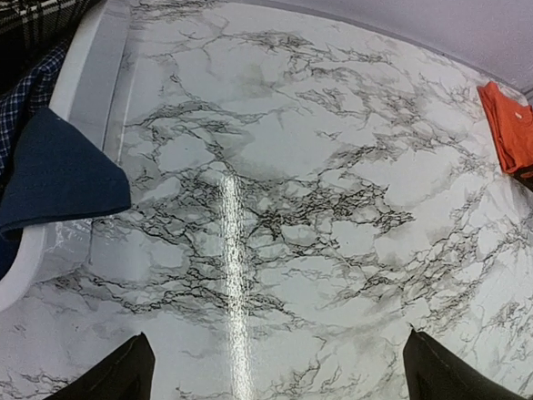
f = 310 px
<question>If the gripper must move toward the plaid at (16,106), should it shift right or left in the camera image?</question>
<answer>left</answer>
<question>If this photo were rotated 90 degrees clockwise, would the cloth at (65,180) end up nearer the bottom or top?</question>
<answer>top</answer>
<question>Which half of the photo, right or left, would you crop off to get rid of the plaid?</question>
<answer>left</answer>
